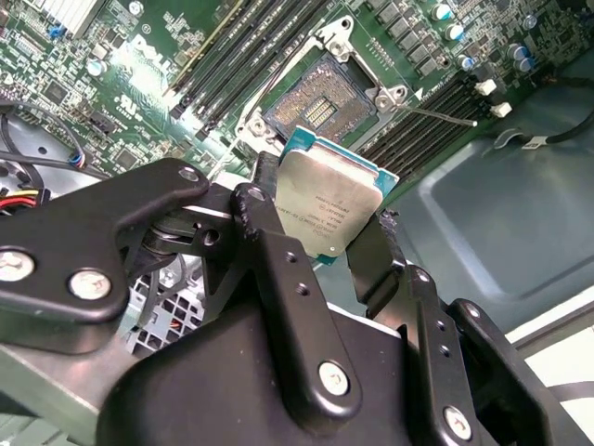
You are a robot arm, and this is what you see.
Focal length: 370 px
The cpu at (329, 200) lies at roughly 142 millimeters from the camera.
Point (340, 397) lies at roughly 60 millimeters from the camera.
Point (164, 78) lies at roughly 234 millimeters from the camera.
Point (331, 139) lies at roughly 256 millimeters from the camera.
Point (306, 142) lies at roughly 140 millimeters from the camera.
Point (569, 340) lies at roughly 148 millimeters from the camera.
